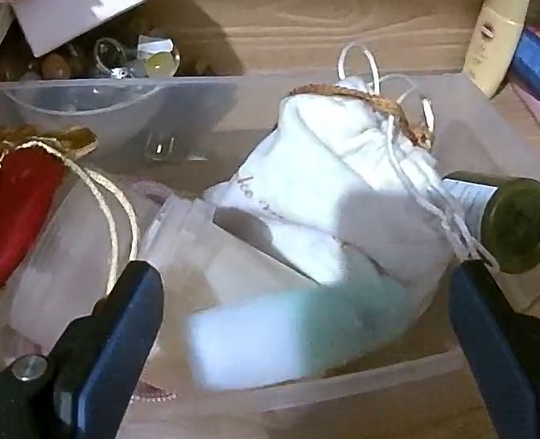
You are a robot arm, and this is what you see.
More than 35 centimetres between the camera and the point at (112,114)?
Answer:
no
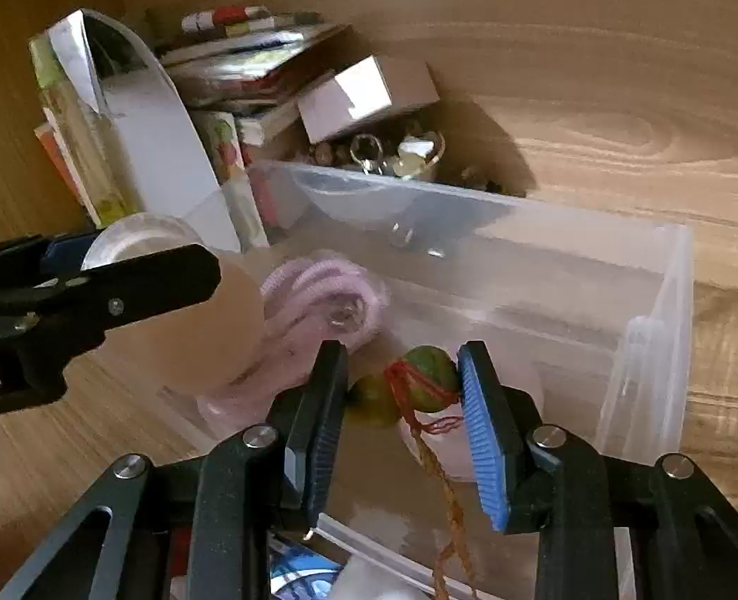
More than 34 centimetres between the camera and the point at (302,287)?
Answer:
no
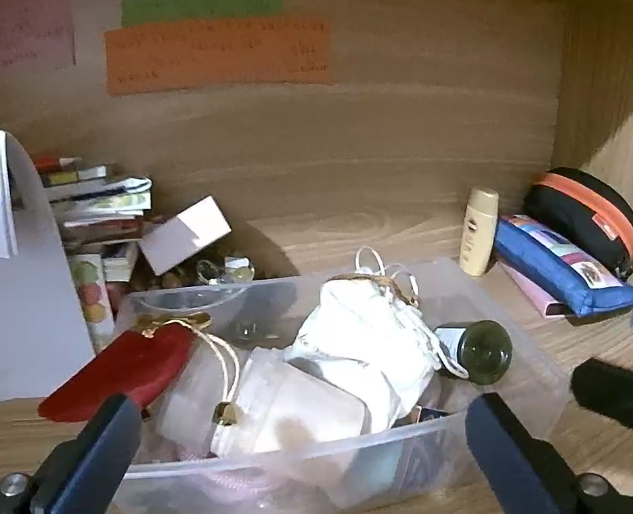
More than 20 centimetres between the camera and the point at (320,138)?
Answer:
yes
